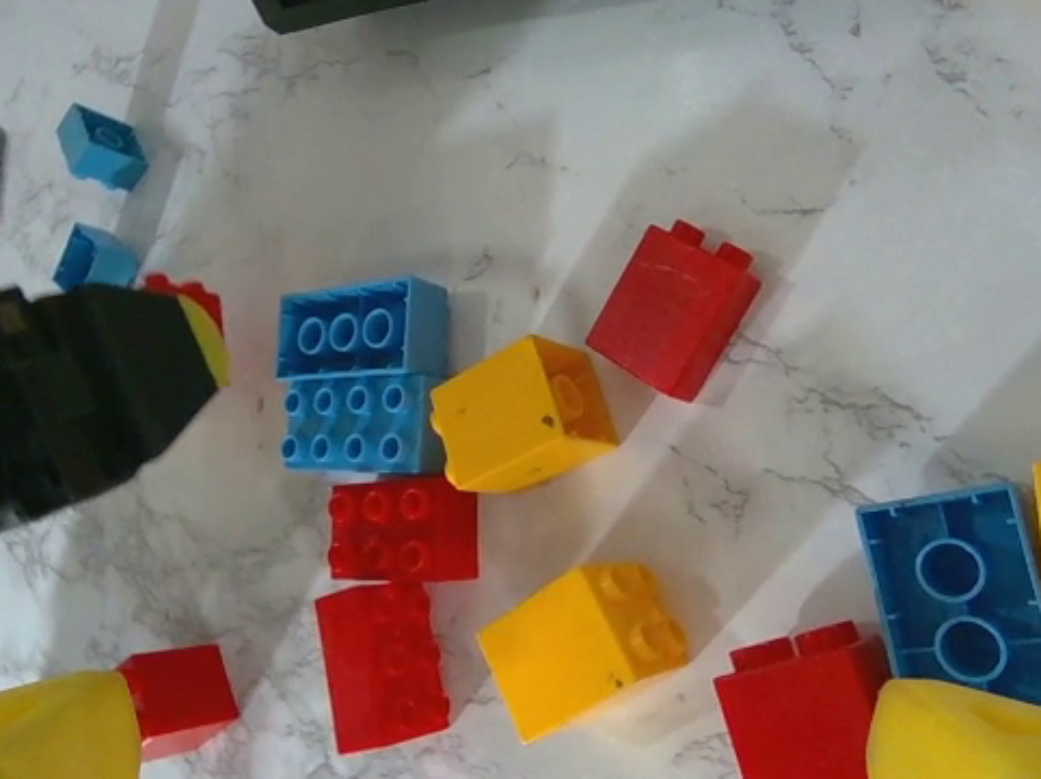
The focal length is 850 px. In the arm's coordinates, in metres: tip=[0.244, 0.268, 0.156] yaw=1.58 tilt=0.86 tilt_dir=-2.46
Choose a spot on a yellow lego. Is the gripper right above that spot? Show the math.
Yellow lego: at (586, 648)
Going straight down, the gripper lands at: (810, 649)
Gap right in the picture ~ -0.054 m
Gap up in the picture ~ -0.003 m
Picture right, in the arm's axes = (cos(yaw), sin(yaw)) = (cos(1.58), sin(1.58)) = (-0.009, 1.000)
Picture up, in the arm's axes = (-sin(yaw), cos(yaw)) = (-1.000, -0.009)
Move = gap right * picture right + gap up * picture up = -0.054 * (-0.009, 1.000) + (-0.003) * (-1.000, -0.009) = (0.003, -0.054) m
New position = tip + move = (0.244, 0.268) + (0.003, -0.054) = (0.247, 0.214) m
Length of the move = sqrt(0.003**2 + (-0.054)**2) = 0.054 m
Lined up (within 0.02 m)? 0.054 >= 0.02, so no
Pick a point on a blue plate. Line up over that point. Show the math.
Blue plate: at (363, 387)
Going straight down, the gripper lands at: (810, 649)
Gap right in the picture ~ -0.139 m
Gap up in the picture ~ 0.075 m
Picture right, in the arm's axes = (cos(yaw), sin(yaw)) = (cos(1.58), sin(1.58)) = (-0.009, 1.000)
Picture up, in the arm's axes = (-sin(yaw), cos(yaw)) = (-1.000, -0.009)
Move = gap right * picture right + gap up * picture up = -0.139 * (-0.009, 1.000) + 0.075 * (-1.000, -0.009) = (-0.074, -0.140) m
New position = tip + move = (0.244, 0.268) + (-0.074, -0.140) = (0.170, 0.128) m
Length of the move = sqrt((-0.074)**2 + (-0.140)**2) = 0.158 m
Lined up already (within 0.02 m)? 0.158 >= 0.02, so no
